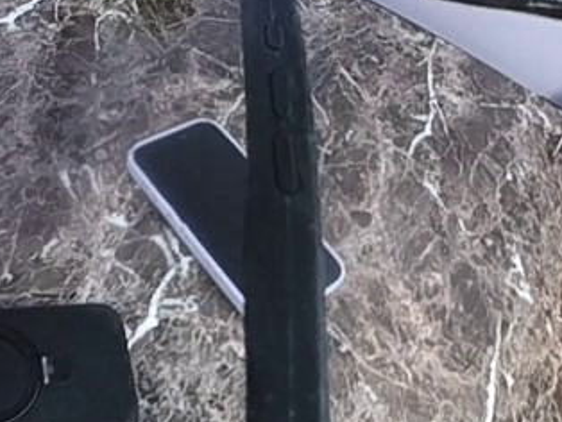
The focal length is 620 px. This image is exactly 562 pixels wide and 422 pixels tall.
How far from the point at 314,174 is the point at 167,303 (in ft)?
0.857

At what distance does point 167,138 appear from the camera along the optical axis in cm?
40.3

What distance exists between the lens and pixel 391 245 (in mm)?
426

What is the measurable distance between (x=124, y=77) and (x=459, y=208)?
0.907ft

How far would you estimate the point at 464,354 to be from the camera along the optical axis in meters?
0.390

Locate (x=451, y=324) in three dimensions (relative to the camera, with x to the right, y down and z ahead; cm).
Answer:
(11.6, 7.7, 40.1)

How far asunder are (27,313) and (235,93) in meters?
0.241

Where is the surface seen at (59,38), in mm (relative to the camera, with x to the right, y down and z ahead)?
(-172, -134, 444)

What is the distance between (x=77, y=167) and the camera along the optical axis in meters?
0.380

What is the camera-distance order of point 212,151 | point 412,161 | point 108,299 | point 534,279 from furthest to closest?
point 412,161
point 534,279
point 212,151
point 108,299

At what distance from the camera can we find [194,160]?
401 mm

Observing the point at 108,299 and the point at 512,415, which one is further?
the point at 512,415

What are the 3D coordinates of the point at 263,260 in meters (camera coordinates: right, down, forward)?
(-0.003, 0.007, 0.094)

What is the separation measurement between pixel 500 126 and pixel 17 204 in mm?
432

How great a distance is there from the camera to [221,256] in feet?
1.196

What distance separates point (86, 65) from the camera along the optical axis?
43.6 centimetres

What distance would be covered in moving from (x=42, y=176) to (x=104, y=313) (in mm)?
108

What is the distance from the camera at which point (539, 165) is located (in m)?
0.543

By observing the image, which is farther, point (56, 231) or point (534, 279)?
point (534, 279)

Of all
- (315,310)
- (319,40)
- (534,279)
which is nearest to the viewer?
(315,310)

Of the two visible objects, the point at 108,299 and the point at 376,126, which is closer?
the point at 108,299

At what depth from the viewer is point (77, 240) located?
350 mm

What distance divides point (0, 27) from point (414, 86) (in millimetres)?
364
